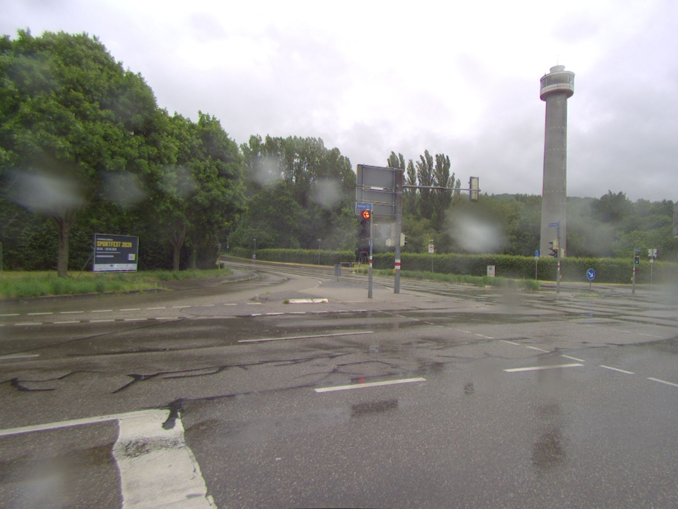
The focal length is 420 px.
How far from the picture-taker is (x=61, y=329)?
2094 cm

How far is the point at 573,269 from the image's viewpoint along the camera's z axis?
4649 centimetres

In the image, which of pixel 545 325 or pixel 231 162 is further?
pixel 231 162

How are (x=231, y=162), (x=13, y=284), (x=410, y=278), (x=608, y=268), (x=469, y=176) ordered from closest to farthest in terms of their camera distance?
(x=13, y=284)
(x=469, y=176)
(x=231, y=162)
(x=410, y=278)
(x=608, y=268)

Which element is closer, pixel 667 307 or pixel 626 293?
pixel 667 307

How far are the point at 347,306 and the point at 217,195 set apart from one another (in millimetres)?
17140

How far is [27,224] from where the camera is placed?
35573 millimetres

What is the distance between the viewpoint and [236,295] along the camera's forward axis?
1507cm

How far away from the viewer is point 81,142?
58.0 feet

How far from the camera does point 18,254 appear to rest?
34.9 meters

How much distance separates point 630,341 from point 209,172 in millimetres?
25656

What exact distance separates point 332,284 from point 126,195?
15334 millimetres

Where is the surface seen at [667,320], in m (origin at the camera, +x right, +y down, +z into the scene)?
(9.50, 1.83, 12.06)

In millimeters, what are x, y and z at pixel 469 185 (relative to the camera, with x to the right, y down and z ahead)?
(7118, -3583, 22793)

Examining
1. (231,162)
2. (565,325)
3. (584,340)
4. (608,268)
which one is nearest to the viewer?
(584,340)

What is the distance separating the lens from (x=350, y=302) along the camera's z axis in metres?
14.2

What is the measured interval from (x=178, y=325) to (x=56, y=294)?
15.9 metres

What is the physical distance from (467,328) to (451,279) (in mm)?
26773

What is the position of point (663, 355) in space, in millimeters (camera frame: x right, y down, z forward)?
(5426, 1618, 6964)

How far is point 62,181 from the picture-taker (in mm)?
19696

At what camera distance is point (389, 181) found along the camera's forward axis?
2116cm

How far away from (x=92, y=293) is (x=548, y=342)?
15.1 m

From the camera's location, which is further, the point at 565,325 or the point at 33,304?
the point at 33,304
